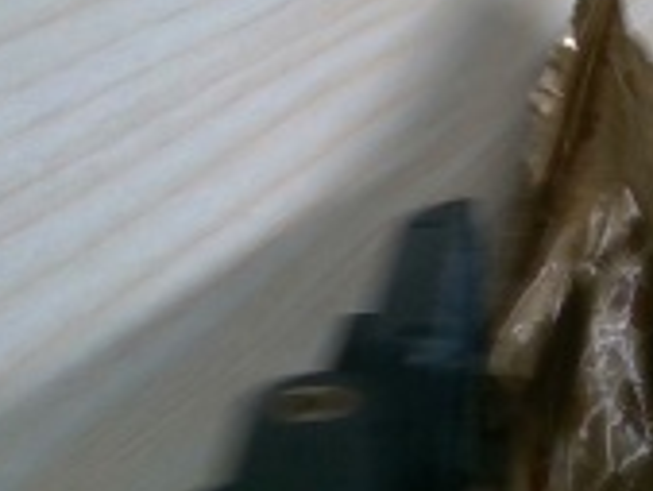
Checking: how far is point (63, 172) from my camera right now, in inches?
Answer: 4 inches
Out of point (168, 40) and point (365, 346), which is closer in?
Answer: Point (365, 346)
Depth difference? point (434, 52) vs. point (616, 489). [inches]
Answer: 2 inches
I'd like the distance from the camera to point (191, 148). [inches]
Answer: 4 inches
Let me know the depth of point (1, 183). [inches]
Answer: 4 inches
